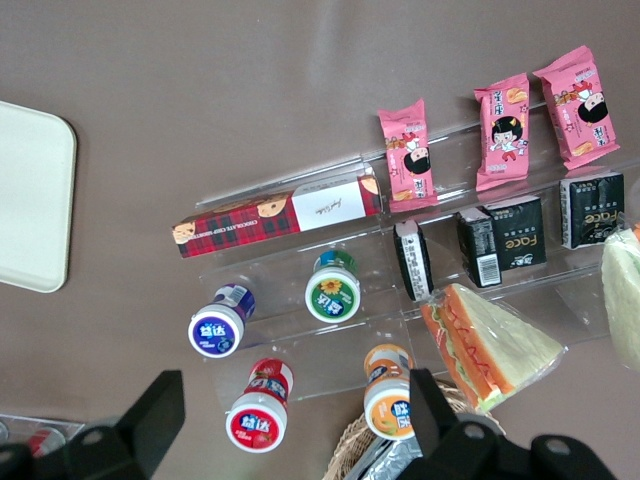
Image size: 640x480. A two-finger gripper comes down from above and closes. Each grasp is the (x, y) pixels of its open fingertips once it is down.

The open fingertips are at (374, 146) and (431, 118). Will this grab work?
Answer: Yes

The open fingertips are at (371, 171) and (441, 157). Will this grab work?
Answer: No

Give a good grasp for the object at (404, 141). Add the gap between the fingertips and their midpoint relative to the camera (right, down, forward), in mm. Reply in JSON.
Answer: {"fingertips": [[374, 139], [429, 133]], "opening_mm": 67, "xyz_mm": [94, -127, 468]}

